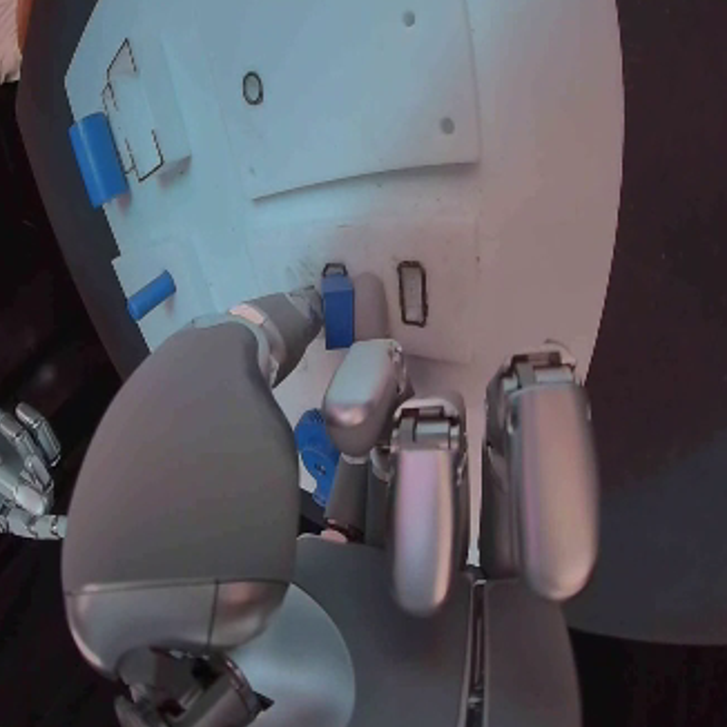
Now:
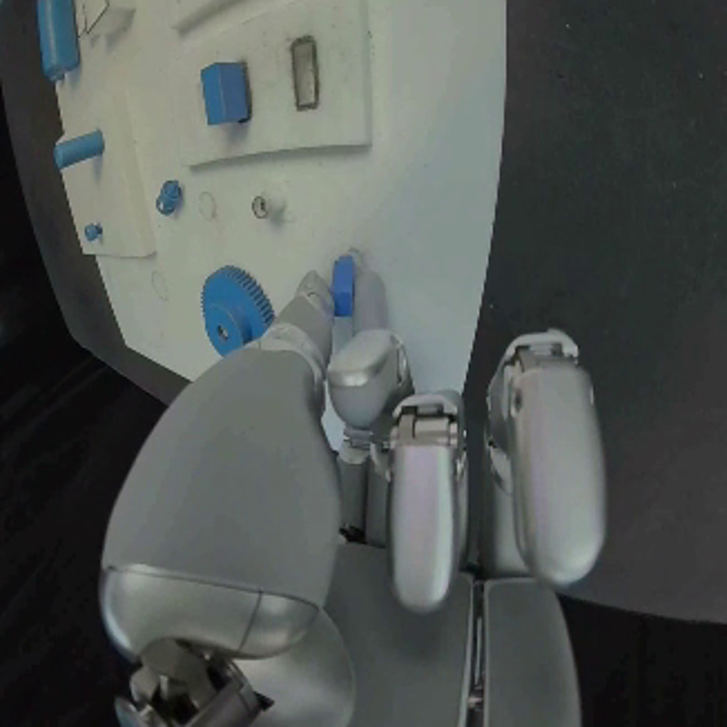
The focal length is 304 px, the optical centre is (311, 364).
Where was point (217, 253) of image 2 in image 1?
[310, 402]
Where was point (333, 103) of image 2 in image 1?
[441, 327]
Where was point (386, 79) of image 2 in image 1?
[491, 303]
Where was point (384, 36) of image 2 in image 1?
[493, 263]
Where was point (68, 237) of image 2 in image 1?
[129, 334]
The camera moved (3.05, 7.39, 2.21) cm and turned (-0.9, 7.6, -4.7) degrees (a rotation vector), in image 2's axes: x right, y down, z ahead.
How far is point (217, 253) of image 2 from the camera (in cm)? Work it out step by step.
In image 1: (310, 402)
Lens distortion: too large to triangulate
Depth ≈ 18.6 cm
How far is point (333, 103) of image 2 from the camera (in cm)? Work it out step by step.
In image 1: (441, 327)
Lens distortion: too large to triangulate
Depth ≈ 10.6 cm
